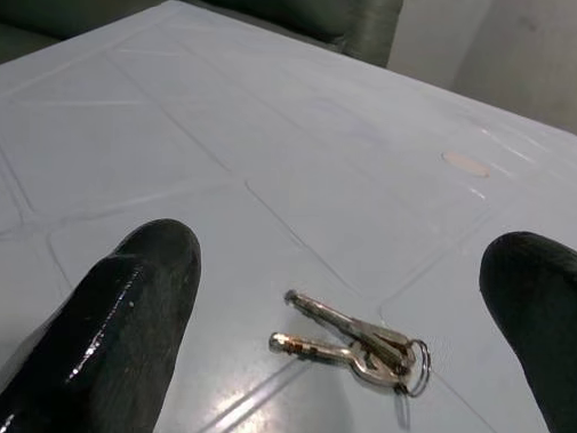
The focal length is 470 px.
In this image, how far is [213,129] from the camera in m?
0.335

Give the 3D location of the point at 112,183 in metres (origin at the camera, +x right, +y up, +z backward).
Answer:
(-0.089, 0.017, -0.238)

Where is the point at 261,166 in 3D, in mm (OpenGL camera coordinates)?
(-17, 34, -308)

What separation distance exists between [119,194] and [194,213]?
37 millimetres

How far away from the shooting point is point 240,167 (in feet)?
0.974

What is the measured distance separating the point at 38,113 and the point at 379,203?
0.719ft

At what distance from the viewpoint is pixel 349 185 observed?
0.325 meters

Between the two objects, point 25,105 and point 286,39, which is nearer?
point 25,105

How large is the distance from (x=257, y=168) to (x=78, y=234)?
0.432ft

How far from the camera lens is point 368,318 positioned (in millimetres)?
208

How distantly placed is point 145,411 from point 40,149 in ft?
0.682

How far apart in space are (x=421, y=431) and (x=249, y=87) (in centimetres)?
35.9

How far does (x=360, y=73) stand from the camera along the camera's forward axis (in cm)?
67.2

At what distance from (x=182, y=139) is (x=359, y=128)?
0.657 ft

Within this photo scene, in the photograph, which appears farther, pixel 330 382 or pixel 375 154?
pixel 375 154

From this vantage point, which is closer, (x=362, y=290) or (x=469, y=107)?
(x=362, y=290)

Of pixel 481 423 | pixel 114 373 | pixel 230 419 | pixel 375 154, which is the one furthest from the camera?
pixel 375 154

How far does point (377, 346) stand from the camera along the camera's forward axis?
18.8 cm

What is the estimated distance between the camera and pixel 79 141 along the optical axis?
26.2 cm

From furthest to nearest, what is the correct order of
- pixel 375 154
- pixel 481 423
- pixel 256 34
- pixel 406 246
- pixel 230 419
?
pixel 256 34, pixel 375 154, pixel 406 246, pixel 481 423, pixel 230 419

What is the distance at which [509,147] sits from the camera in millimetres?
576

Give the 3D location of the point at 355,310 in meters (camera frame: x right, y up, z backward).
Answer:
(0.031, -0.043, -0.210)

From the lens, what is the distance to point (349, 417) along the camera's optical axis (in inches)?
6.34
